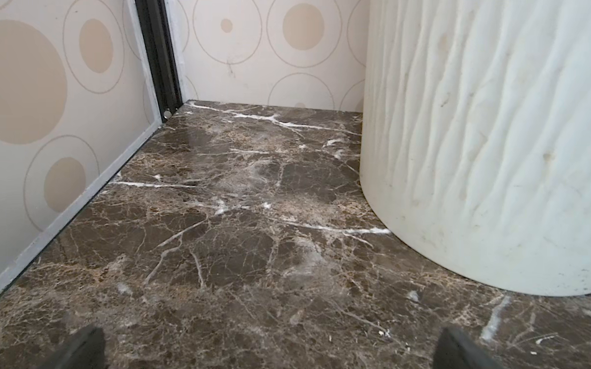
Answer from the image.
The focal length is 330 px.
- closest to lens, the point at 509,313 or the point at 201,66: the point at 509,313
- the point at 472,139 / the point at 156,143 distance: 13.1 in
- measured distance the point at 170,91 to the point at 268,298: 14.7 in
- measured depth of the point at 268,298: 9.3 in
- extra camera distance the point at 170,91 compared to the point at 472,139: 11.6 in
